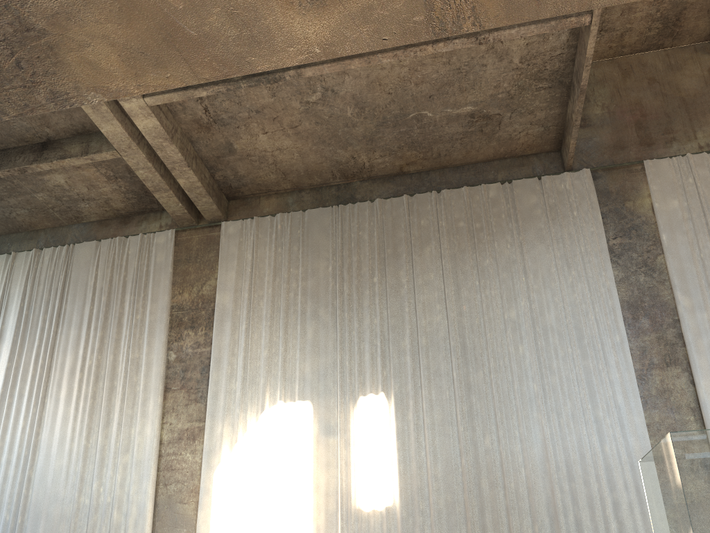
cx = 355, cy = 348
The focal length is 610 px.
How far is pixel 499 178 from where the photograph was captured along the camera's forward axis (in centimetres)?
1247

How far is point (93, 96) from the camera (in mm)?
3778

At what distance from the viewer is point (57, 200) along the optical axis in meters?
13.5

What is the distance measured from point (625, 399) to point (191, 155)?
30.1ft

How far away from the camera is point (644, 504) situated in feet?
31.1

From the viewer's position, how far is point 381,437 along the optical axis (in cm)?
1071

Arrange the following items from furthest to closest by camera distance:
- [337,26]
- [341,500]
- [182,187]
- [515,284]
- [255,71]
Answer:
[182,187] → [515,284] → [341,500] → [255,71] → [337,26]

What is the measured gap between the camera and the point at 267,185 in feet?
43.4

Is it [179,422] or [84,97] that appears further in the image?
[179,422]

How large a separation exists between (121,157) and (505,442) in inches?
366

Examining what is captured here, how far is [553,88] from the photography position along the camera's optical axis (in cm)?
1093

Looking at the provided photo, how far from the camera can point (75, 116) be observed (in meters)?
11.3

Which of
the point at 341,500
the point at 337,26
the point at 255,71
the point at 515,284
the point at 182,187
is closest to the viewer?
the point at 337,26

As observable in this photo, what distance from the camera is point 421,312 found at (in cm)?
1146

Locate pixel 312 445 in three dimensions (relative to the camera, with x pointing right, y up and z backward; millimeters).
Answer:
(-763, -1733, -10907)

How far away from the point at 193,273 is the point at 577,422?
27.2 ft

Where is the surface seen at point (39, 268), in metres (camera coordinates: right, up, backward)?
(-7.15, 1.83, -13.83)

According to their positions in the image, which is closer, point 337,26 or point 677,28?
point 337,26

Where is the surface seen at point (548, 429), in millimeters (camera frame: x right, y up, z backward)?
(3256, -1347, -10238)

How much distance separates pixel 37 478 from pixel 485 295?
364 inches

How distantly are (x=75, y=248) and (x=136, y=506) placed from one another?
6.25 metres

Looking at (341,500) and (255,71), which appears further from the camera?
(341,500)

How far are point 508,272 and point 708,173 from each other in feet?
13.6
